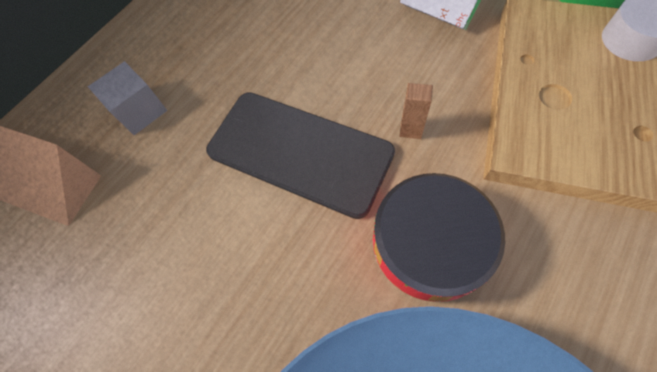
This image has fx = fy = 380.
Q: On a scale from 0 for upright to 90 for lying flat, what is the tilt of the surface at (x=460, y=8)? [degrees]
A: About 46°
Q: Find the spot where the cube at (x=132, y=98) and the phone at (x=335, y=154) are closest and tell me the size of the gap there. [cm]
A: About 5.9 cm
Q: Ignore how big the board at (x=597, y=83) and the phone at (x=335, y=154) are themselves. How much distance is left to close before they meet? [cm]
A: About 7.1 cm
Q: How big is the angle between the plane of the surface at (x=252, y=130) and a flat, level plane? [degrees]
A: About 0°
